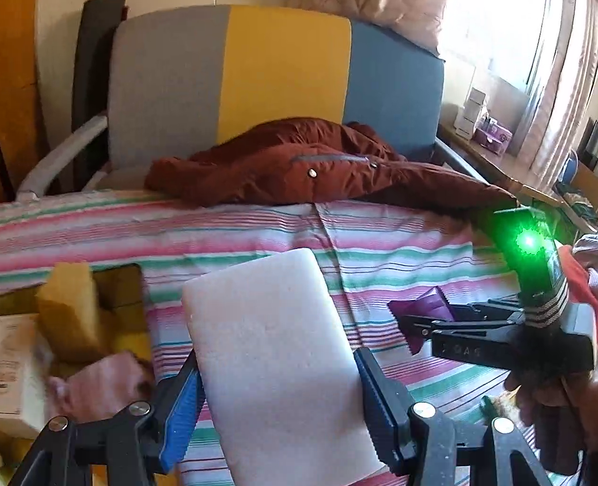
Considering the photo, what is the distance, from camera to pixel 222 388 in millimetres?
85

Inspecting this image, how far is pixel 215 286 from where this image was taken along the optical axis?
0.335 feet

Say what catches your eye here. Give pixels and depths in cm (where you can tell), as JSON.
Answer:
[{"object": "white foam block", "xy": [282, 370], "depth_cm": 9.0}, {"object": "striped bedspread", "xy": [382, 237], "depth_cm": 38.7}, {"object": "small carton", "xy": [10, 365]}]

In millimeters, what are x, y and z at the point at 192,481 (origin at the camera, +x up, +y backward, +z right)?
(-160, -138, -70)

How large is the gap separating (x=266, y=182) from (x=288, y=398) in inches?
11.92

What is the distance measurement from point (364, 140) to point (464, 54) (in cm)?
105.2

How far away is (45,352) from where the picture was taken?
15.8cm

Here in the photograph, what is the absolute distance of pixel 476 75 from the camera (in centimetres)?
105.4

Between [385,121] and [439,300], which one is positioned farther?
[385,121]

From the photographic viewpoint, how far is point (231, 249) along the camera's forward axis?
317 mm

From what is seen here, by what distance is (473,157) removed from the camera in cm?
95.1

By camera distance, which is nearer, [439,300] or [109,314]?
[109,314]

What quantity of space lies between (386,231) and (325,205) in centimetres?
9.3

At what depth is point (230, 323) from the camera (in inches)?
3.78

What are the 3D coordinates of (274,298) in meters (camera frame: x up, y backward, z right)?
(-0.020, -0.102, -0.009)

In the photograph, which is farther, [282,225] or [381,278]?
[282,225]

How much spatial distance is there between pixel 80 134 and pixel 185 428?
865 millimetres

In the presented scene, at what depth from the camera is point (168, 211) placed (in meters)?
0.35
